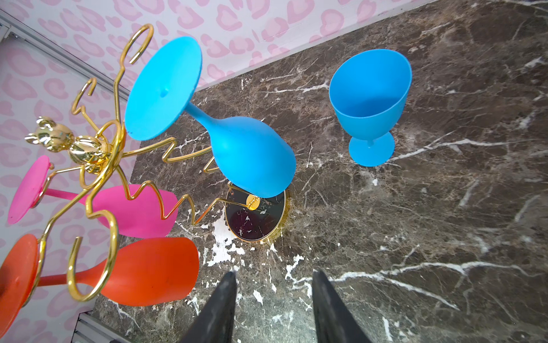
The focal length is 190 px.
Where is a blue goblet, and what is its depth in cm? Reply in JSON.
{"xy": [370, 85], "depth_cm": 26.3}
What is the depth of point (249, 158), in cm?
19.6
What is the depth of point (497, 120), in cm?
28.2
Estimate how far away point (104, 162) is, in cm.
17.9
